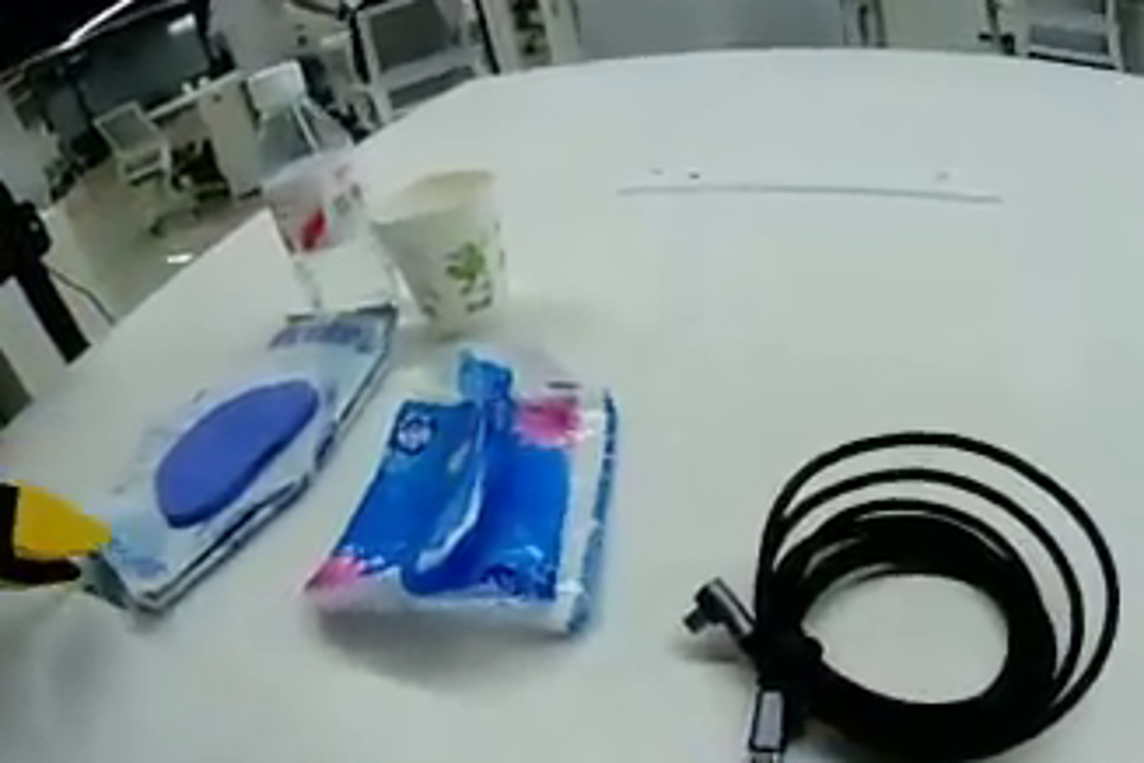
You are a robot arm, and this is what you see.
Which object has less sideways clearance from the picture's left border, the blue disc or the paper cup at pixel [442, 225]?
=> the blue disc
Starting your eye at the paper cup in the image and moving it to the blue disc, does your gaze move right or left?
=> left
